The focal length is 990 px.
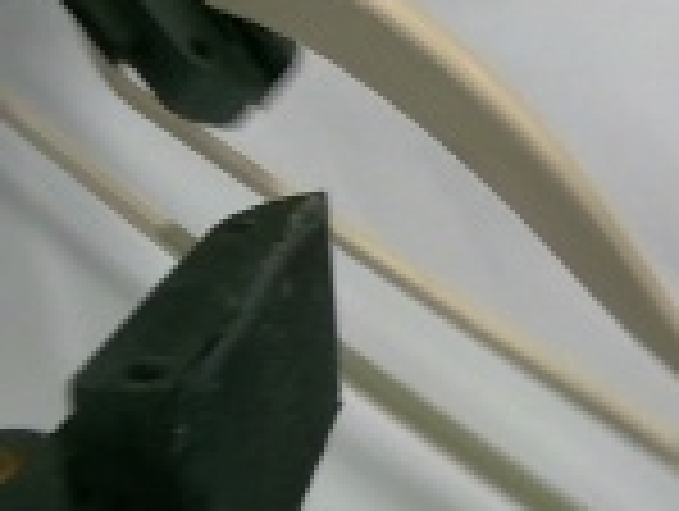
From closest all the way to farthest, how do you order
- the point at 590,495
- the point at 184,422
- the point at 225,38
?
the point at 184,422 < the point at 225,38 < the point at 590,495

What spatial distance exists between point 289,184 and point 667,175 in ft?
0.381

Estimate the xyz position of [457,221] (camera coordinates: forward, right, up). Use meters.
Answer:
(0.293, 0.035, 0.010)

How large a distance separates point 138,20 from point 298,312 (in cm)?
8.9

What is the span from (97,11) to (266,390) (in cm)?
10.3

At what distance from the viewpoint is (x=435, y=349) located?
265 mm

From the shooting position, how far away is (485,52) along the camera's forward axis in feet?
1.129

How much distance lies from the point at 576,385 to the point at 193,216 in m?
0.125

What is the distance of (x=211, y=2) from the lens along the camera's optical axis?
170 mm

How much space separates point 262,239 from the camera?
0.327ft

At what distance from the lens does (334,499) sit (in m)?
0.241

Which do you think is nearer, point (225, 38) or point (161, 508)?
point (161, 508)

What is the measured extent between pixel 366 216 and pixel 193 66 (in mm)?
134

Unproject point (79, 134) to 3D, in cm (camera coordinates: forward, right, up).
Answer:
(33.8, -8.0, 3.9)

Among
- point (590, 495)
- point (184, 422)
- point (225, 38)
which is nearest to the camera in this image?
point (184, 422)

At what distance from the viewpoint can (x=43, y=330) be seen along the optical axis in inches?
11.30

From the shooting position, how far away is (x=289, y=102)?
0.336m

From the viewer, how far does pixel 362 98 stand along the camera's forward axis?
0.334m

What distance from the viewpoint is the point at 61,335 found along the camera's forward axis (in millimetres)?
285

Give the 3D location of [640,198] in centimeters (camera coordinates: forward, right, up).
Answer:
(29.0, 9.1, 1.7)

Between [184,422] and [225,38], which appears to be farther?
[225,38]

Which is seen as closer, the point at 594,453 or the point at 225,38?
the point at 225,38

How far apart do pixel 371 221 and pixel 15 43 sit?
155 mm
